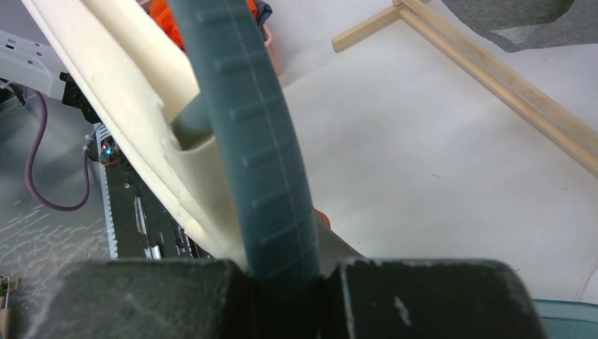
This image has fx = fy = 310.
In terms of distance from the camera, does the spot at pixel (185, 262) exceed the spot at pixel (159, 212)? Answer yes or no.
No.
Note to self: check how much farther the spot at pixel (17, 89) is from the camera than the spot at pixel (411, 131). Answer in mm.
260
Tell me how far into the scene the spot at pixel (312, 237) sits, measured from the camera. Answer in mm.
61
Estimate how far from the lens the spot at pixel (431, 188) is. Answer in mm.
406
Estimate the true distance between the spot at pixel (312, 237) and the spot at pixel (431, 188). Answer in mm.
387
